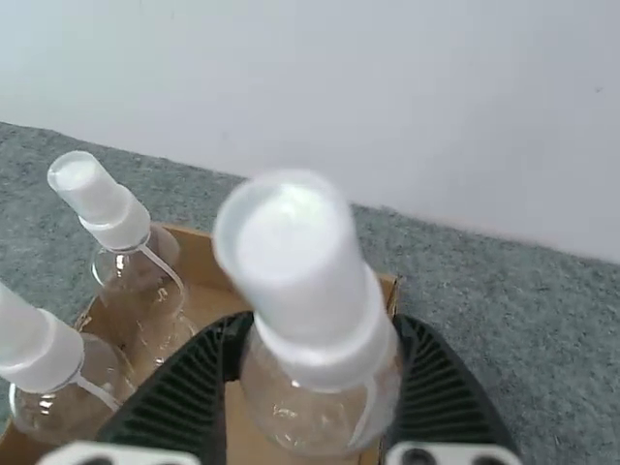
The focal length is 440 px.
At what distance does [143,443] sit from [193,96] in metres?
0.293

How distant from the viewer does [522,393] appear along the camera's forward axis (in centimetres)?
26.6

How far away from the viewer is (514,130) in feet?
0.931

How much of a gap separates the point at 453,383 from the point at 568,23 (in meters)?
0.224

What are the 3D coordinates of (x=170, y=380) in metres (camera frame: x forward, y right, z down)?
(0.094, -0.032, 0.032)

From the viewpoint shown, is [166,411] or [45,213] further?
[45,213]

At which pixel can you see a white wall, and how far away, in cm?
(388, 98), 29.0 cm

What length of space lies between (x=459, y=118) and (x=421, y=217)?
0.309 feet

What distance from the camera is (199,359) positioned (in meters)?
0.101

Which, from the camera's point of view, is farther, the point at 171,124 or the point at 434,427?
the point at 171,124

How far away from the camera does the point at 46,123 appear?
0.387 metres

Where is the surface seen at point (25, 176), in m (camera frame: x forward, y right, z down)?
(0.351, -0.235, -0.045)

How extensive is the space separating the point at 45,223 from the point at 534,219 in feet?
1.191

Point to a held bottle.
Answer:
(305, 320)

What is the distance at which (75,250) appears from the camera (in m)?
0.312

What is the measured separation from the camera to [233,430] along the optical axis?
0.240 m

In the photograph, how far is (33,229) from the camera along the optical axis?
319 millimetres

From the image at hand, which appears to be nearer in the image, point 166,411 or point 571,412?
point 166,411

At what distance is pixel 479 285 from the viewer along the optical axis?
31.1 cm
